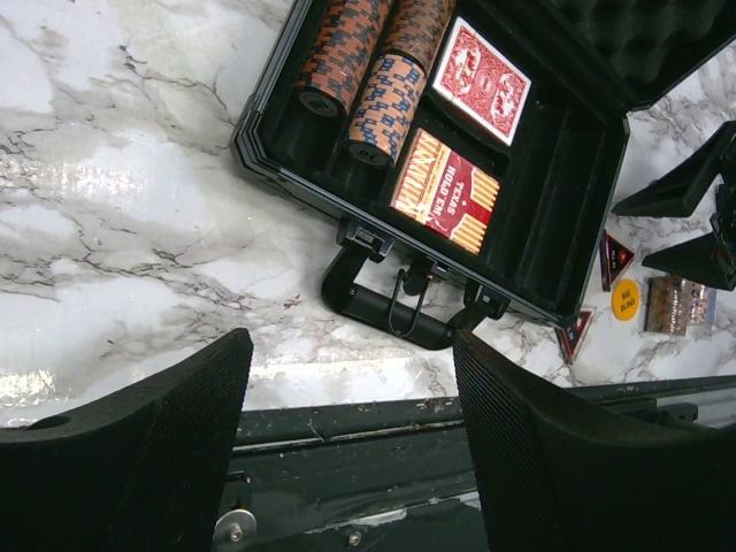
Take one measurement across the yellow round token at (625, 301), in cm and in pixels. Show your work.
Physical size ≈ 4.7 cm
Opposite edges: (625, 280), (625, 320)
Apparent size = 320 - 280 = 40 px
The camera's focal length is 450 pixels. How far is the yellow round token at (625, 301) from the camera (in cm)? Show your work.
Distance = focal length · physical size / apparent size = 450 · 4.7 / 40 = 52.9 cm
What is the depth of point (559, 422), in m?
0.074
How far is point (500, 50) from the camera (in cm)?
37.4
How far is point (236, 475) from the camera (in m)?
0.306
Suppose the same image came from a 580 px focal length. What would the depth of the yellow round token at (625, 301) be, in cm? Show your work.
Distance = focal length · physical size / apparent size = 580 · 4.7 / 40 = 68.2 cm
